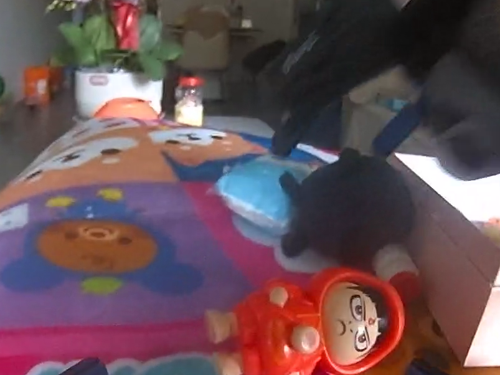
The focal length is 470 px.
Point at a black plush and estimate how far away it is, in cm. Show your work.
Pixel: (353, 207)
Edge pixels: (292, 210), (413, 208)
Apparent span = √((413 − 292)² + (210 − 208)²) = 121 px
Real span ≈ 8.4 cm
Distance from the camera = focal length × real span ÷ apparent span = 470 × 8.4 ÷ 121 = 32.6 cm
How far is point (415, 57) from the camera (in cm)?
18.3
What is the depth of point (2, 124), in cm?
299.4
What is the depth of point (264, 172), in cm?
36.2
